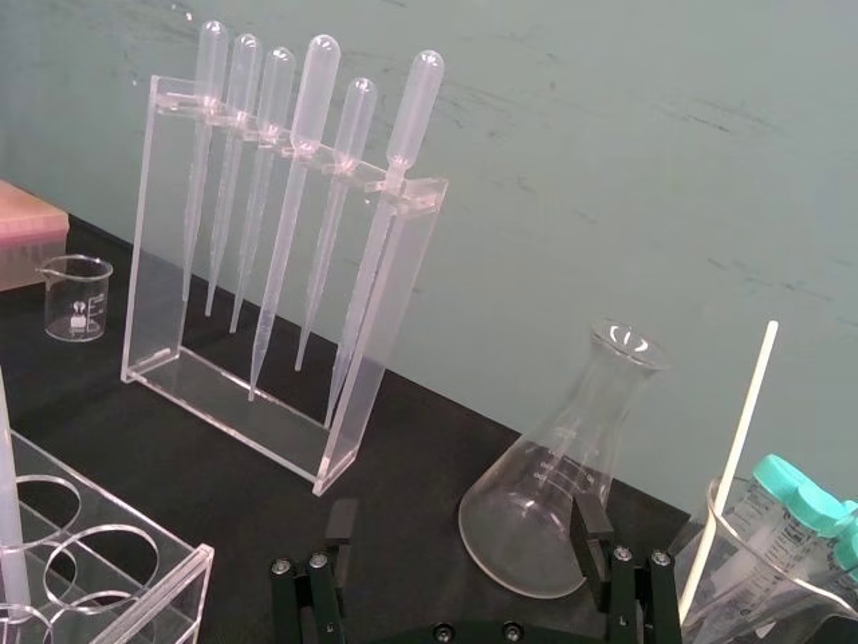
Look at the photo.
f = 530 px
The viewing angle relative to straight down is 65°.
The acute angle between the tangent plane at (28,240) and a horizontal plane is 90°.
